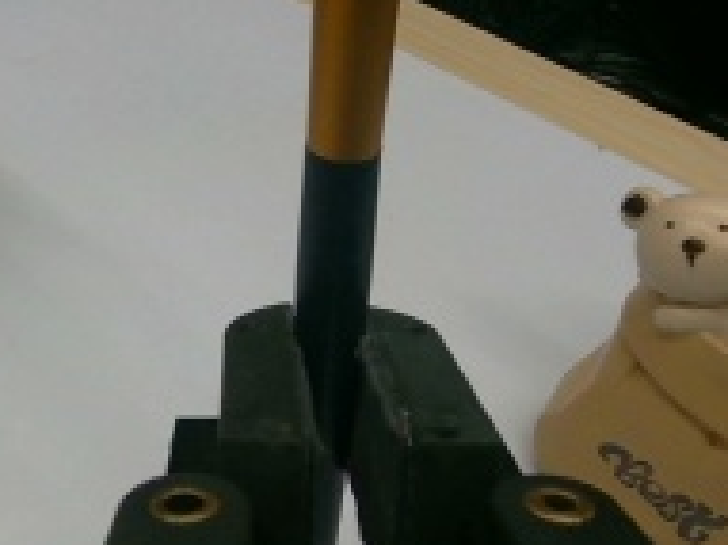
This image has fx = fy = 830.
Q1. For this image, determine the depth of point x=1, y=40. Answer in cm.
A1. 41.0 centimeters

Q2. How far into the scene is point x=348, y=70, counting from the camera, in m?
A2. 0.082 meters

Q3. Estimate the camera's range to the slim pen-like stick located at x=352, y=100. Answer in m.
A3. 0.083 meters

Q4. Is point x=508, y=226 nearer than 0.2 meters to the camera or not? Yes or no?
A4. No

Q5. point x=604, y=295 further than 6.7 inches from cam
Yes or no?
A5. Yes

